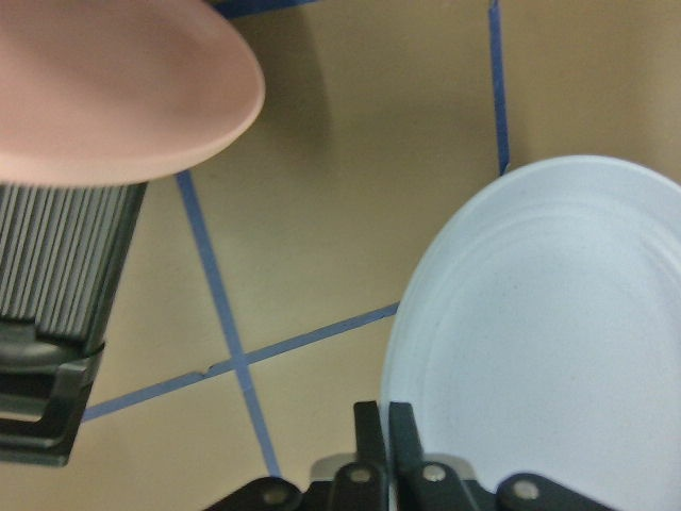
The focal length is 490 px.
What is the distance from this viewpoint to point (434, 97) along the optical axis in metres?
0.364

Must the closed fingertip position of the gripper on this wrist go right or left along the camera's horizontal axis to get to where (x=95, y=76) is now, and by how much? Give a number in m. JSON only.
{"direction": "left", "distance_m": 0.126}

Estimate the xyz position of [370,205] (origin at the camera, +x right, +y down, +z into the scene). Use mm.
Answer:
(21, -39, 374)

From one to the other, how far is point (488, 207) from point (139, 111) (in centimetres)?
15.9

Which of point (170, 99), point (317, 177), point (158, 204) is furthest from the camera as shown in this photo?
point (317, 177)

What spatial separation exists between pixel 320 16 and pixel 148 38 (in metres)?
0.118

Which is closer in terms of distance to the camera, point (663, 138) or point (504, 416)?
point (504, 416)

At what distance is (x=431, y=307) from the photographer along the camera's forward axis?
203 mm

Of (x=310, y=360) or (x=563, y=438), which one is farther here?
(x=310, y=360)

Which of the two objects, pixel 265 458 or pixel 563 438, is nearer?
pixel 563 438

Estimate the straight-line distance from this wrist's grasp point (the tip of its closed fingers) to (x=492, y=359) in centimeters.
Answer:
7.9

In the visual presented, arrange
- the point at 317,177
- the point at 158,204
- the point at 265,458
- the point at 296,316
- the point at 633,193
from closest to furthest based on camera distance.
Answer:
the point at 633,193, the point at 158,204, the point at 317,177, the point at 296,316, the point at 265,458

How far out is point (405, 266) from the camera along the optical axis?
399mm

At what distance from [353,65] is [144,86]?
154 mm

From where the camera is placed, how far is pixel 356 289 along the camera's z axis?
1.284ft

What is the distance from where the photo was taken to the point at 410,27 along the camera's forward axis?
34.3 cm

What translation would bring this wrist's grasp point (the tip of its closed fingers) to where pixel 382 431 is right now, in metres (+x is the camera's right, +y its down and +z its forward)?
(-0.001, -0.009, -0.022)

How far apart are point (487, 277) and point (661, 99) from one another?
1.099 feet

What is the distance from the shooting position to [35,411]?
11.28 inches

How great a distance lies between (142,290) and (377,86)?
0.713 feet

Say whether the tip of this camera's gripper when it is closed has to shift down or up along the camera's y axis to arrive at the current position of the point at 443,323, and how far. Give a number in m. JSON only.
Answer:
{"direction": "up", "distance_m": 0.030}

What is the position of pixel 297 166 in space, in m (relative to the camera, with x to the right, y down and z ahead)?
(-0.032, -0.064, 0.348)

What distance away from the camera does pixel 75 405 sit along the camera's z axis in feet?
0.975

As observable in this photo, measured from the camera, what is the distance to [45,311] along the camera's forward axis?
29.6 cm

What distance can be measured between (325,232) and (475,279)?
0.577 feet

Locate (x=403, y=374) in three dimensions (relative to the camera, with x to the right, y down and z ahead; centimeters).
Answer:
(2.4, 4.7, 19.8)

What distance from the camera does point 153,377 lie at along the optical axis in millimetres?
363
